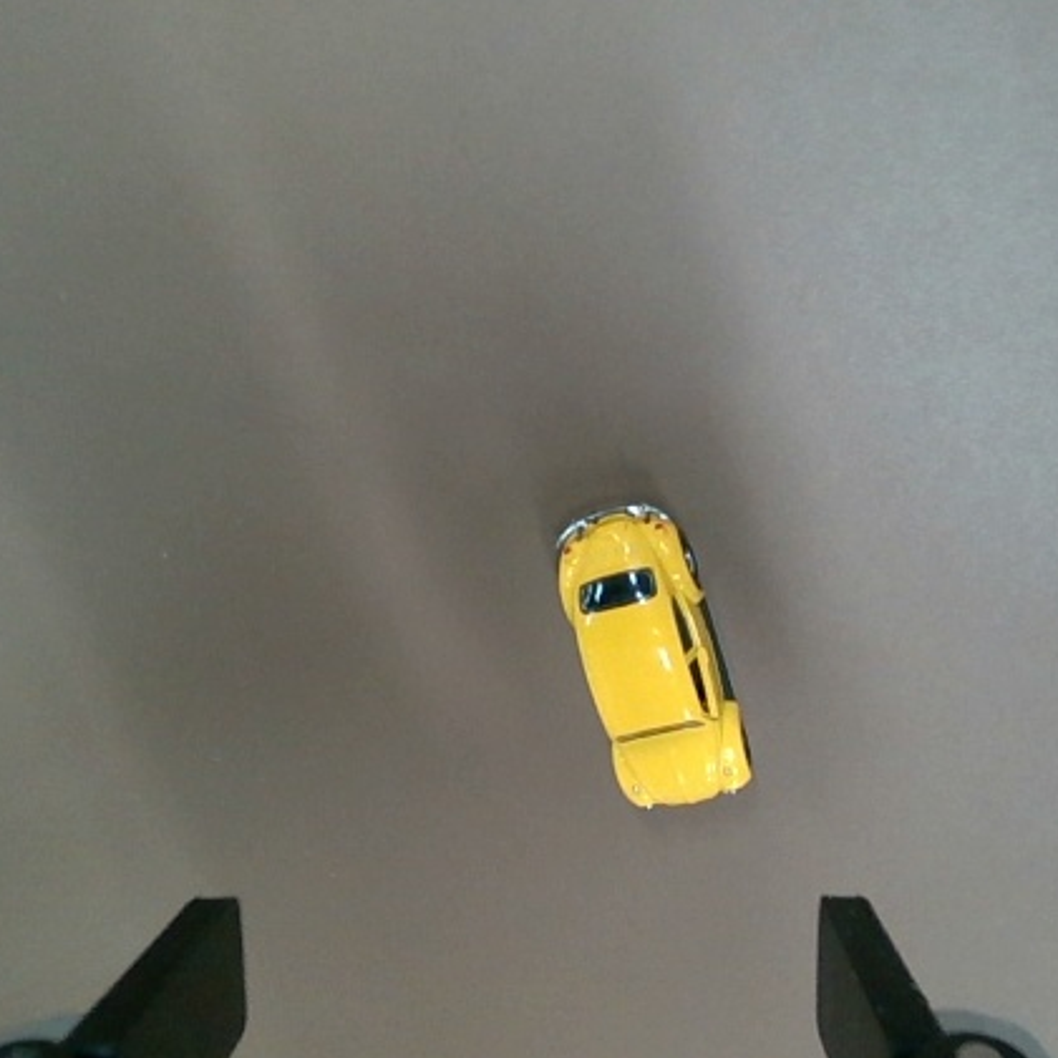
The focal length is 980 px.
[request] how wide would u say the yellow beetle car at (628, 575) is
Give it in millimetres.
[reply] 46 mm
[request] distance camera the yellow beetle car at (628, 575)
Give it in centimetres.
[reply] 31.7 cm
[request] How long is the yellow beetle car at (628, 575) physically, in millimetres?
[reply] 104 mm
